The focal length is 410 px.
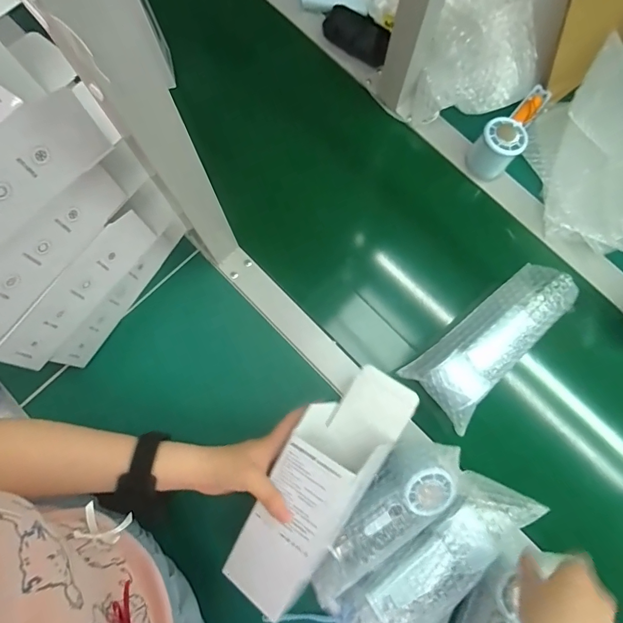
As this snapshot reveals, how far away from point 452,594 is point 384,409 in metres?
0.193

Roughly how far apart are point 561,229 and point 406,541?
442 millimetres

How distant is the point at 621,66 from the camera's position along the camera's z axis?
519 millimetres

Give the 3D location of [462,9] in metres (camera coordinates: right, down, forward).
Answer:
(0.208, -0.416, 0.561)

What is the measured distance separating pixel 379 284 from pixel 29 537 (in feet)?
4.028

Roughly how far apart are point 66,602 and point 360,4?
754 mm

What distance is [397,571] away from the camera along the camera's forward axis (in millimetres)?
430

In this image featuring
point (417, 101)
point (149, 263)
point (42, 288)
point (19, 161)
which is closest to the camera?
point (19, 161)

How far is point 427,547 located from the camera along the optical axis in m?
0.430

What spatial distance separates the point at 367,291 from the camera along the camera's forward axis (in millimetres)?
1389

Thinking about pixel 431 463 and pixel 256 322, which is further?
pixel 256 322

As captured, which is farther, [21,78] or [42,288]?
[42,288]

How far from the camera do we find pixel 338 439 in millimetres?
444

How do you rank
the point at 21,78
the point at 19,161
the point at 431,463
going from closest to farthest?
the point at 19,161
the point at 21,78
the point at 431,463

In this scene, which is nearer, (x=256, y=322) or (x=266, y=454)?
(x=266, y=454)

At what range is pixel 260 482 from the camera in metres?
0.396

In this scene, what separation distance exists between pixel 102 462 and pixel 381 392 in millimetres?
280

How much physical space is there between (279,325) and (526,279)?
311 millimetres

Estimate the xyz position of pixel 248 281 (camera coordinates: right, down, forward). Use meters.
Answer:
(-0.085, -0.041, 0.549)

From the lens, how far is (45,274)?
1.250ft

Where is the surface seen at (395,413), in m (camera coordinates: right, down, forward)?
(0.089, 0.108, 0.432)

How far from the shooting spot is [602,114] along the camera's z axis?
52.4 centimetres

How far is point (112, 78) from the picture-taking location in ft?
1.899
